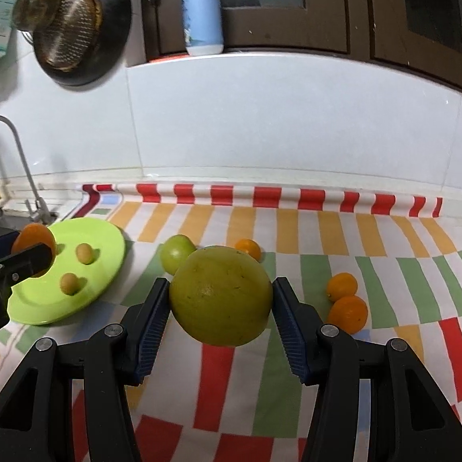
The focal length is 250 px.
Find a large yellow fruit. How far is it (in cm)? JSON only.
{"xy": [220, 292], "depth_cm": 9.8}
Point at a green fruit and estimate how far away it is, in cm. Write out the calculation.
Position in the image: (176, 250)
Opposite edges: (162, 266), (187, 237)
Apparent span = sqrt((187 - 162)^2 + (266 - 237)^2) = 38 px
True span: about 4.5 cm
Distance from the camera = focal length * true span / apparent span = 250 * 4.5 / 38 = 29.6 cm
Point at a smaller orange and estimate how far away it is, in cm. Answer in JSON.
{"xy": [350, 312], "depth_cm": 19.6}
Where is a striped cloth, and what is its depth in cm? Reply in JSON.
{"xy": [242, 401], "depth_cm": 16.5}
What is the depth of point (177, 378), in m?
0.18
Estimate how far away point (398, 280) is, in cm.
25.2
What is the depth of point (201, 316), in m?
0.10
